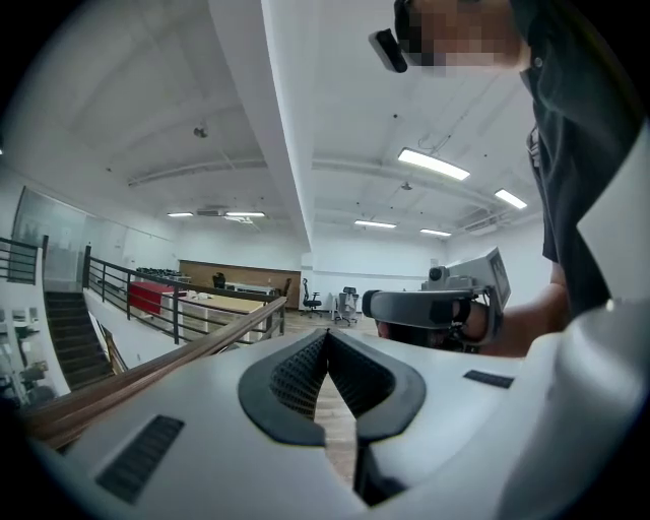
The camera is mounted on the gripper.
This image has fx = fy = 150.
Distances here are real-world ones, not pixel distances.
dist point (x=335, y=301) to point (x=363, y=275): 5.0 ft
measured depth of point (x=320, y=114): 6.1 ft
point (x=366, y=255) depth value: 18.3 ft
